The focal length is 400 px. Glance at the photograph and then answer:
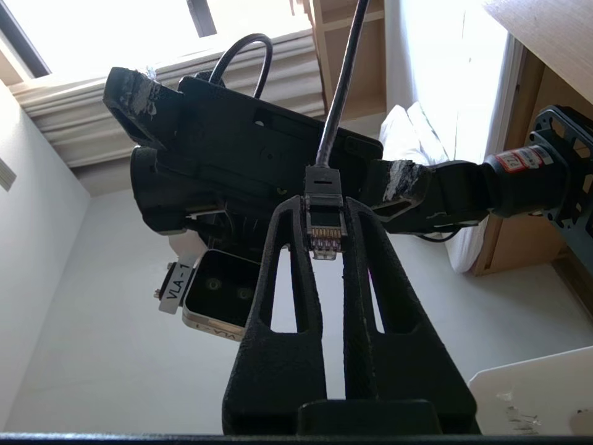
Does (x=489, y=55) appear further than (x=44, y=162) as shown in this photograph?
No

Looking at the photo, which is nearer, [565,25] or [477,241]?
[565,25]

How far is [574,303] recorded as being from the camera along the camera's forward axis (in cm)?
167.5

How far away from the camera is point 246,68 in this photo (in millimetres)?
2279

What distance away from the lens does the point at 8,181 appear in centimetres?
211.0

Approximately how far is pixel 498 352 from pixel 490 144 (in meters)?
0.854

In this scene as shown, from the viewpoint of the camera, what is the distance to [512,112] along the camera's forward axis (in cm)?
118.1

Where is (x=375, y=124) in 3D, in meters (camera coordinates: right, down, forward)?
(0.499, -0.628, 2.591)

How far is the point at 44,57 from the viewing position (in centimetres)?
238.9

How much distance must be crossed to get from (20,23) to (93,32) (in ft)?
1.287

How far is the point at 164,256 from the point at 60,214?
2.556ft

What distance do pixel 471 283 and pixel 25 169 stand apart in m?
2.445

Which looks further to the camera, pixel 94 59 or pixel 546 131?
pixel 94 59

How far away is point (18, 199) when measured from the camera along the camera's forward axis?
214.4 centimetres

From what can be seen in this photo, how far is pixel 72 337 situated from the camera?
2.045 m

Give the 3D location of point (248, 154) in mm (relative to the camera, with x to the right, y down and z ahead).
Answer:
(-25, -35, 205)

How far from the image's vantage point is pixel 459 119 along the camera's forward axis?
1479 mm
